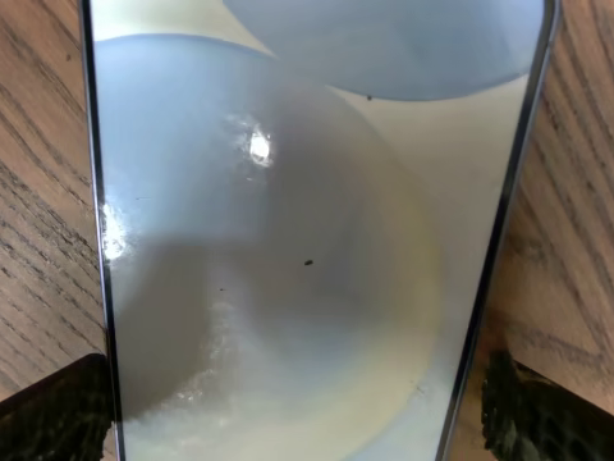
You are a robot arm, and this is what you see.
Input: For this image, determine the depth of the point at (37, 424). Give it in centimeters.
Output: 7.0 centimeters.
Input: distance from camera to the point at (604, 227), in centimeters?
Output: 8.8 centimeters.
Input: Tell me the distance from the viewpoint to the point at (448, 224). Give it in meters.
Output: 0.085 meters.
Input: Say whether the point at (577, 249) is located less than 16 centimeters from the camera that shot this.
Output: Yes.
